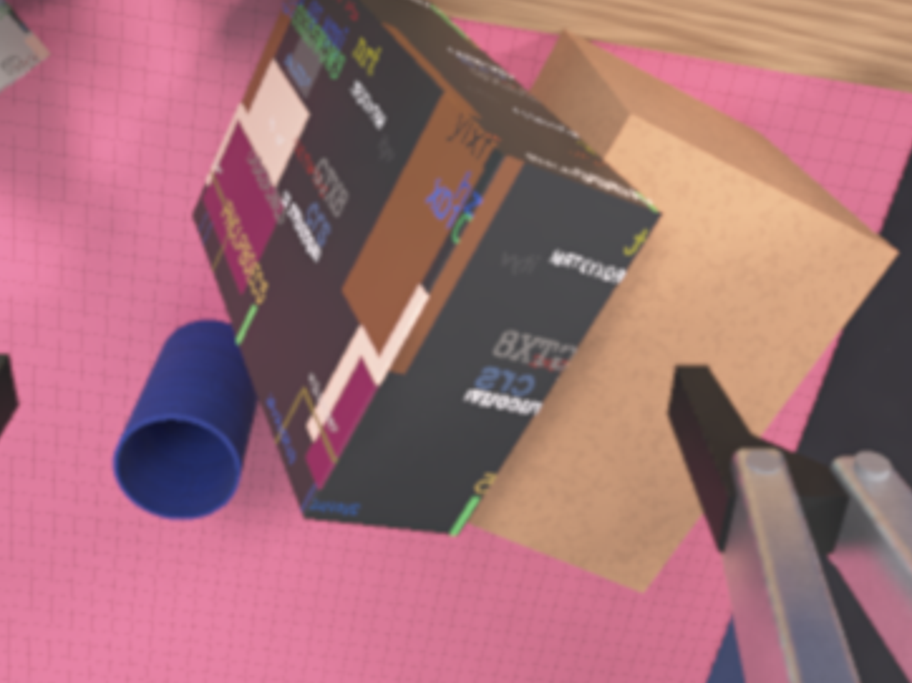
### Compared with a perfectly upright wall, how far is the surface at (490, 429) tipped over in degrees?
around 68 deg

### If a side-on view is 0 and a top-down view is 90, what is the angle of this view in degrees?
around 62 deg

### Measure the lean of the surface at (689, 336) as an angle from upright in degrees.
around 90 deg

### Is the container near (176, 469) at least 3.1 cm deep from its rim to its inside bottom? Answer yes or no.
yes

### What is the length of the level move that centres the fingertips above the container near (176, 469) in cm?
around 13.3 cm

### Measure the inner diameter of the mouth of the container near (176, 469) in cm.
around 4.0 cm

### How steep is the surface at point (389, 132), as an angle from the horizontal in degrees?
around 68 deg

